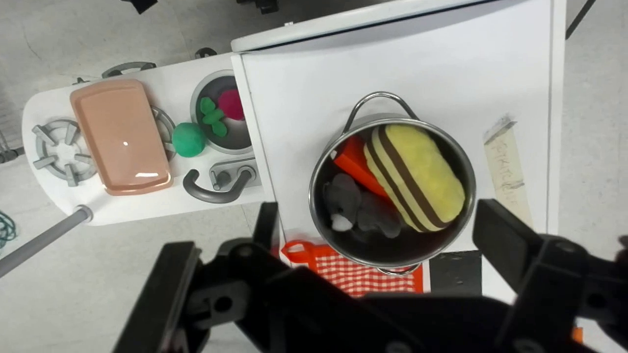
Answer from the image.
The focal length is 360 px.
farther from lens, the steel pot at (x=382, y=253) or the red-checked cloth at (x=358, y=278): The red-checked cloth.
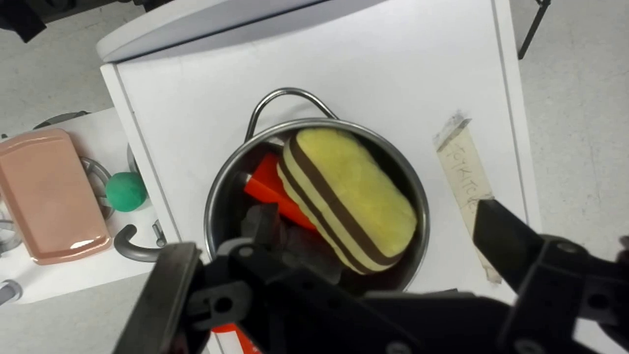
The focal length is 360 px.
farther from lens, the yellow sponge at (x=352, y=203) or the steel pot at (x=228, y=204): The steel pot.
